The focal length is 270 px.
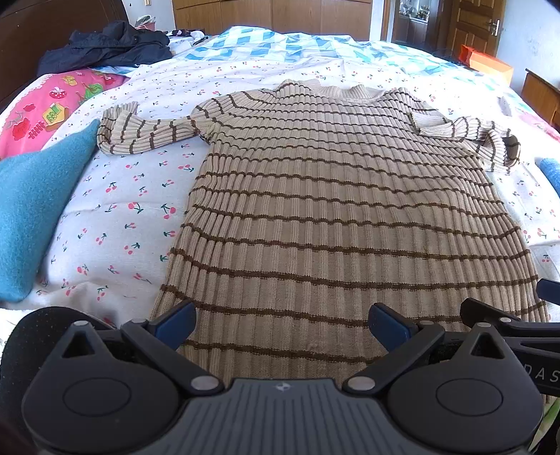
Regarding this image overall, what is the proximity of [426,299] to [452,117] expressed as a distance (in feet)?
1.333

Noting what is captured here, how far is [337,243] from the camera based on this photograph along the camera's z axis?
19.6 cm

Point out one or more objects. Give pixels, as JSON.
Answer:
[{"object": "teal cushion", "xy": [26, 216]}, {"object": "pink pillow", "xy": [48, 112]}]

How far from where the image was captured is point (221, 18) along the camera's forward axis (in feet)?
5.494

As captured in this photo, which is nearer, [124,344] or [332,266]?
[124,344]

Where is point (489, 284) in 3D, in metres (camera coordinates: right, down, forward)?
(0.175, 0.044, 0.167)

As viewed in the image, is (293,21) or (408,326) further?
(293,21)

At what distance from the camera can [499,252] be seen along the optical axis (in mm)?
187

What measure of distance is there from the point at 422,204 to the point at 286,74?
0.380 meters

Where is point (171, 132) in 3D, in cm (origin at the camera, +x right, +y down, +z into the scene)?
(-13.3, -11.8, 29.5)

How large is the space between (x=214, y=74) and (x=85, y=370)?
0.631 meters

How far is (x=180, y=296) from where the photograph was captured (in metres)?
0.157

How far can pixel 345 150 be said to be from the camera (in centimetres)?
27.6

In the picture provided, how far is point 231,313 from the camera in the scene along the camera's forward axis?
16.2cm

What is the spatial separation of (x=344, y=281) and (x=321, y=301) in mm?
23

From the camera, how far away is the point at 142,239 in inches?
7.82

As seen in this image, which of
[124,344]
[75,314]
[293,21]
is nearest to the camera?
[124,344]

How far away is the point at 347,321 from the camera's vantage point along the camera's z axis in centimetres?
15.8
